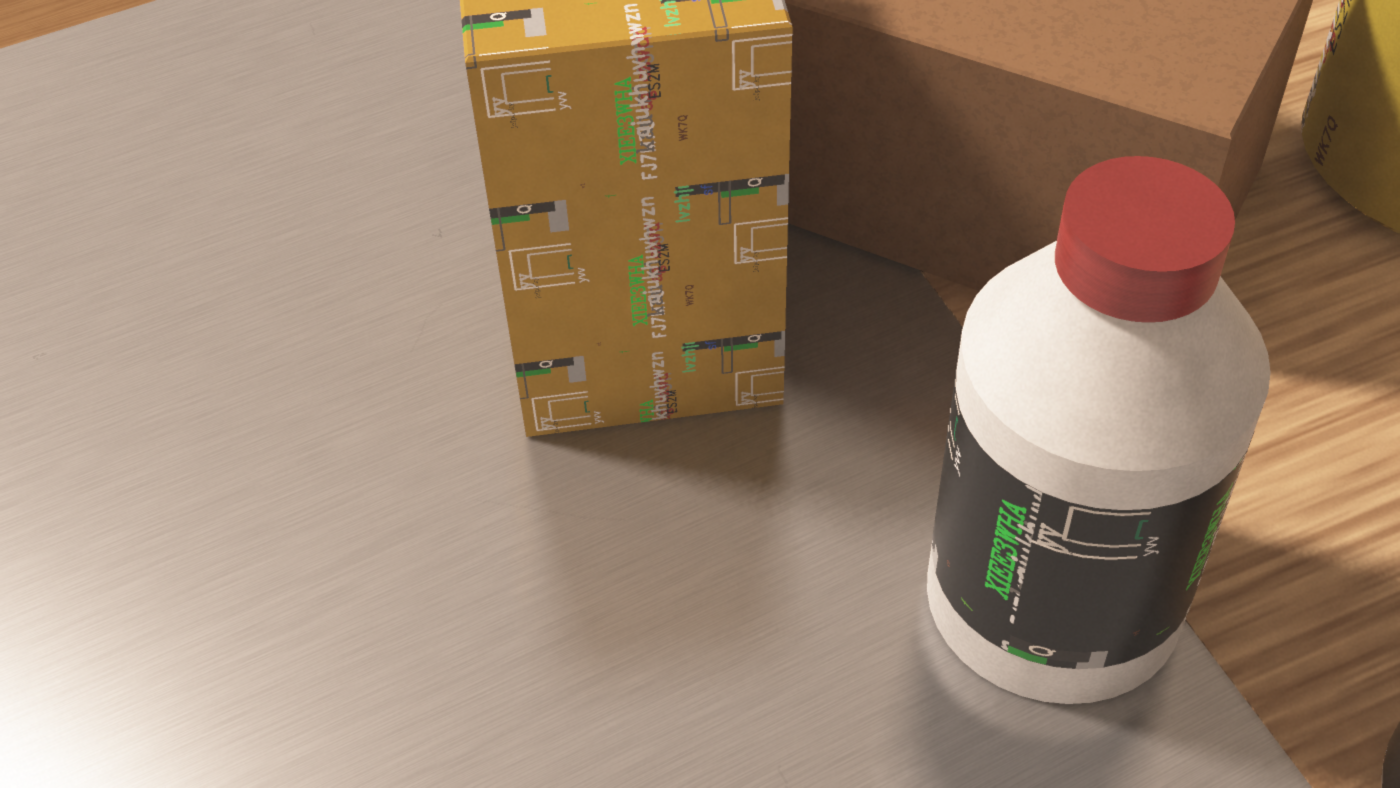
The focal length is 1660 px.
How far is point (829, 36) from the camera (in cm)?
41.7
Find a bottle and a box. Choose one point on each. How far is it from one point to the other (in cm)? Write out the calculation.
Bottle: at (1095, 438), depth ≈ 30.6 cm
Box: at (636, 201), depth ≈ 36.9 cm
Gap in the image plane ≈ 10.1 cm
Depth gap = 36.9 − 30.6 = 6.3 cm
Total distance = √(gap in the image plane² + depth gap²) = √(10.1² + 6.3²) = 11.9 cm
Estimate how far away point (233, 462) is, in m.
0.422
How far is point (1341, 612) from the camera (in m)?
0.385
